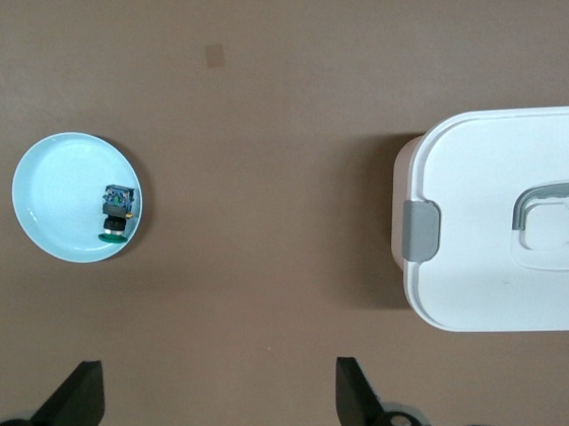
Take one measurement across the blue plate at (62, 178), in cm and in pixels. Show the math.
Physical size ≈ 18.3 cm
Edges: (33, 241), (120, 154)
Apparent size = √((120 − 33)² + (241 − 154)²) = 123 px
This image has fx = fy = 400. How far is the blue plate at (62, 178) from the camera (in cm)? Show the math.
Depth = focal length × physical size / apparent size = 400 × 18.3 / 123 = 59.5 cm
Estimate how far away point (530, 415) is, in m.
0.608
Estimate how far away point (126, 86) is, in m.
0.537
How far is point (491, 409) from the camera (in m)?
0.609
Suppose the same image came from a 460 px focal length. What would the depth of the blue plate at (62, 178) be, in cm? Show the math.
Depth = focal length × physical size / apparent size = 460 × 18.3 / 123 = 68.4 cm
